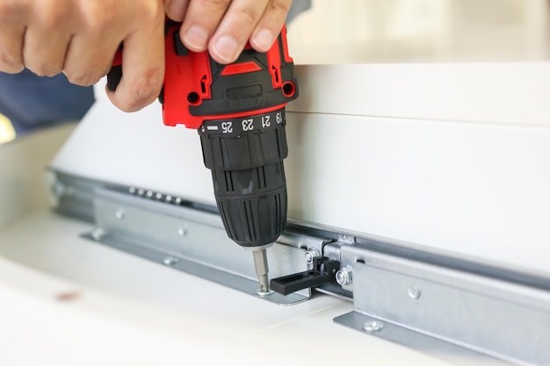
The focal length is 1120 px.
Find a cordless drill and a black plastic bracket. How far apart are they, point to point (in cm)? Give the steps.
Cordless drill: pixel (234, 131), depth: about 62.9 cm
Black plastic bracket: pixel (307, 276), depth: about 66.1 cm
Difference across the image: about 9.5 cm
Depth difference = 66.1 - 62.9 = 3.2 cm
Distance = sqrt(difference across the image^2 + depth difference^2) = sqrt(9.5^2 + 3.2^2) = 10.0 cm
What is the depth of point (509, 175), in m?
0.573
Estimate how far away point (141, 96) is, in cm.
63.2
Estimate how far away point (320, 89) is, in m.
0.659
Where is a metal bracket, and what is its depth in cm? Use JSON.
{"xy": [188, 243], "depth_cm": 77.2}
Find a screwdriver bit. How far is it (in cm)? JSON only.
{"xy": [262, 271], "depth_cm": 68.3}
